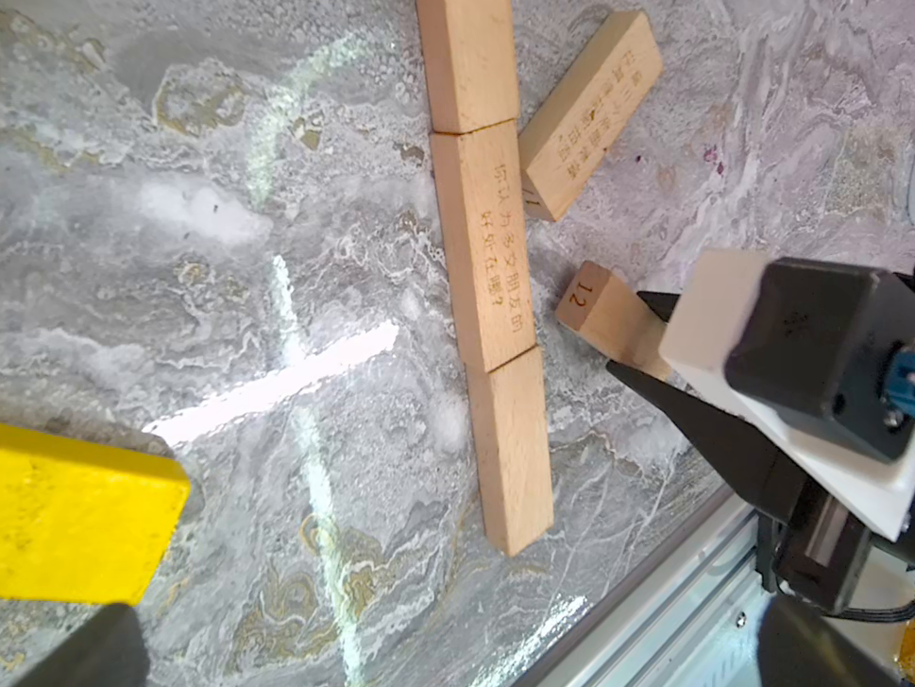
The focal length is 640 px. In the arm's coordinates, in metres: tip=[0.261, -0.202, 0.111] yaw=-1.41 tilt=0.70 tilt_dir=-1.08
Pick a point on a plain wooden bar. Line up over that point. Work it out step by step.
Plain wooden bar: pixel (506, 389)
Spot straight below the gripper: (221, 393)
Offset right in the image ≈ 0.091 m
Offset up in the image ≈ -0.021 m
Image right, in the arm's axes = (cos(yaw), sin(yaw)) = (cos(-1.41), sin(-1.41)) = (0.160, -0.987)
Image up, in the arm's axes = (-sin(yaw), cos(yaw)) = (0.987, 0.160)
Move = offset right * image right + offset up * image up = 0.091 * (0.160, -0.987) + (-0.021) * (0.987, 0.160) = (-0.006, -0.093) m
New position = tip + move = (0.261, -0.202) + (-0.006, -0.093) = (0.255, -0.295) m
Length of the move = sqrt((-0.006)^2 + (-0.093)^2) = 0.093 m
Lined up before moving (within 0.02 m)? 0.093 >= 0.02, so no
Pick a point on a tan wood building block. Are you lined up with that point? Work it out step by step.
Tan wood building block: pixel (569, 133)
Spot straight below the gripper: (221, 393)
Offset right in the image ≈ 0.118 m
Offset up in the image ≈ 0.059 m
Image right, in the arm's axes = (cos(yaw), sin(yaw)) = (cos(-1.41), sin(-1.41)) = (0.160, -0.987)
Image up, in the arm's axes = (-sin(yaw), cos(yaw)) = (0.987, 0.160)
Move = offset right * image right + offset up * image up = 0.118 * (0.160, -0.987) + 0.059 * (0.987, 0.160) = (0.077, -0.107) m
New position = tip + move = (0.261, -0.202) + (0.077, -0.107) = (0.338, -0.309) m
Length of the move = sqrt(0.077^2 + (-0.107)^2) = 0.132 m
Lined up (within 0.02 m)? 0.132 >= 0.02, so no
